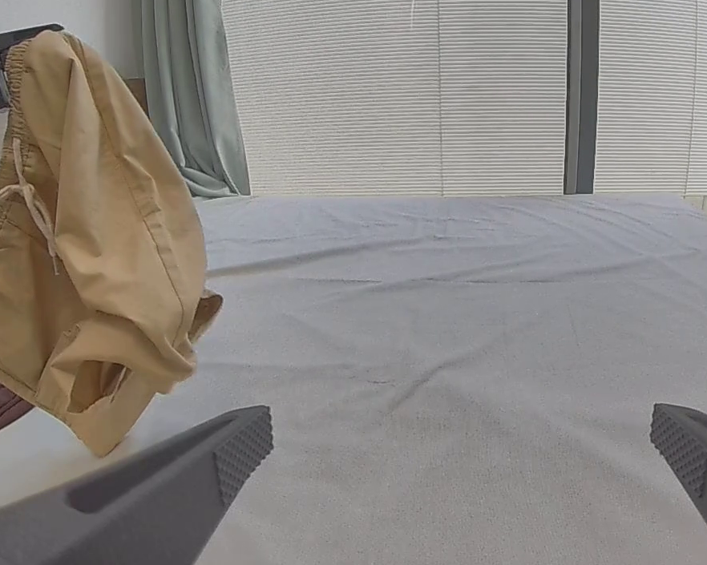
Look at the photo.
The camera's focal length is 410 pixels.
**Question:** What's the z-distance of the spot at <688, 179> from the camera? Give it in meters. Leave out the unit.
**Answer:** 1.18

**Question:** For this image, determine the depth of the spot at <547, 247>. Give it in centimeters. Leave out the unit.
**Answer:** 91

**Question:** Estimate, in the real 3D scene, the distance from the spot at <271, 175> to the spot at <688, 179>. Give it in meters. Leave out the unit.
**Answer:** 1.66

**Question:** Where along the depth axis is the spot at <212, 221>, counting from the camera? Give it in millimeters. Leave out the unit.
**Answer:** 1342

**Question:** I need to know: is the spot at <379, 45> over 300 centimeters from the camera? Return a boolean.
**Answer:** False

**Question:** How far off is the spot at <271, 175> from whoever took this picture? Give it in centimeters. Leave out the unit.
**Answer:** 169

